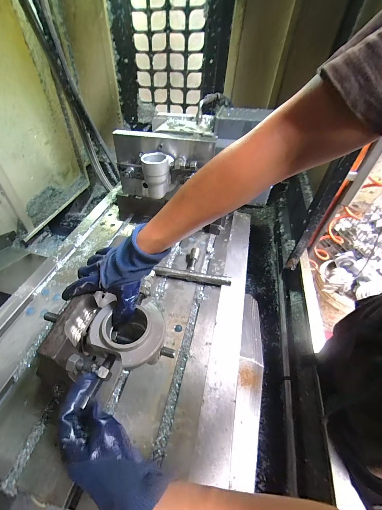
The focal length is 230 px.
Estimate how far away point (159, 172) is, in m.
0.604
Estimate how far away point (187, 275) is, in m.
0.639
